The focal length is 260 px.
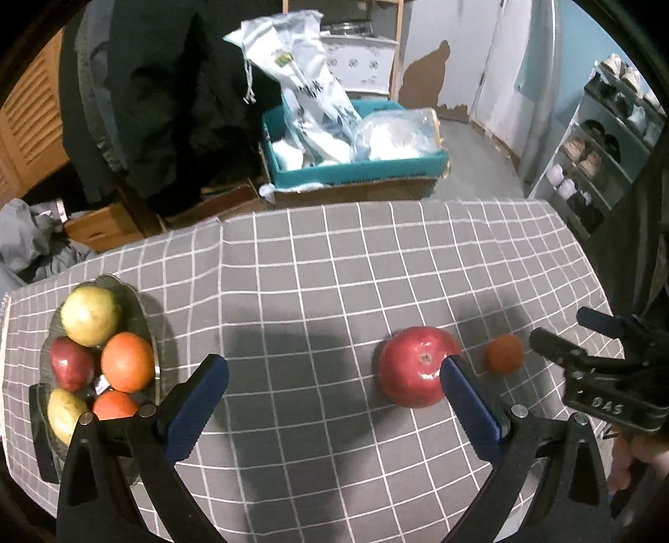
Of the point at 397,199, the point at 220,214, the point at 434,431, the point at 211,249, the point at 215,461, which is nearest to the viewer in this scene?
the point at 215,461

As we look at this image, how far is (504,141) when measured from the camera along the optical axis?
48.32 inches

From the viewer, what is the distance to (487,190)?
990mm

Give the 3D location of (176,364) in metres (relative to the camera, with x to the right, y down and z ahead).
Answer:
(-0.154, 0.082, 0.209)

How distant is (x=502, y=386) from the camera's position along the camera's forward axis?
221 mm

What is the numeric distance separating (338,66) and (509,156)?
137.3 centimetres

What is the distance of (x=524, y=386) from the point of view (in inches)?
8.60

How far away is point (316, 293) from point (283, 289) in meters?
0.034

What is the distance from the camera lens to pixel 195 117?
0.406 m

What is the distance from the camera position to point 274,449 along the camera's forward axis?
0.572 ft

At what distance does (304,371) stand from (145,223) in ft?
2.528

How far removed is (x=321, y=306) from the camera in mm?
255

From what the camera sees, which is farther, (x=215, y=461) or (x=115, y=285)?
(x=115, y=285)

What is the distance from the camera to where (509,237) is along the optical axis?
32.4 centimetres

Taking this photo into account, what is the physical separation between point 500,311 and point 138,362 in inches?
15.64

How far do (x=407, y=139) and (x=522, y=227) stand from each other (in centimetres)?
28.2

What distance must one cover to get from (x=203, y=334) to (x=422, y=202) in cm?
29.4

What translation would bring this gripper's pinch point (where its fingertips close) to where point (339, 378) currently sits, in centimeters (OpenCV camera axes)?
(0.7, 5.3, 9.0)

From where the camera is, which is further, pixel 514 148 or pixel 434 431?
pixel 514 148

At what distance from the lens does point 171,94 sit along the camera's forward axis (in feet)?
1.010

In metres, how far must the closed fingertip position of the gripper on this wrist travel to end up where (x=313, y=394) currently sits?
0.102

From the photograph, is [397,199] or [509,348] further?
[397,199]

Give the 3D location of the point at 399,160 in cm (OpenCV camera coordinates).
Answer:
(12.3, -22.1, 41.9)

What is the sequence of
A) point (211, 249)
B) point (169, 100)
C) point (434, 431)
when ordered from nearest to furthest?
point (434, 431), point (211, 249), point (169, 100)

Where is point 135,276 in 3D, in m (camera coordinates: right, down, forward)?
(-0.244, -0.006, 0.249)

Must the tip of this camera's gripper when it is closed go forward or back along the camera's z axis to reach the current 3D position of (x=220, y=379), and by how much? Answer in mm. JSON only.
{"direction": "back", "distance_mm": 38}

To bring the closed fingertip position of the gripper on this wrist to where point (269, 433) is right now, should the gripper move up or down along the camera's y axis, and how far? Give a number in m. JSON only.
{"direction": "down", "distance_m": 0.091}
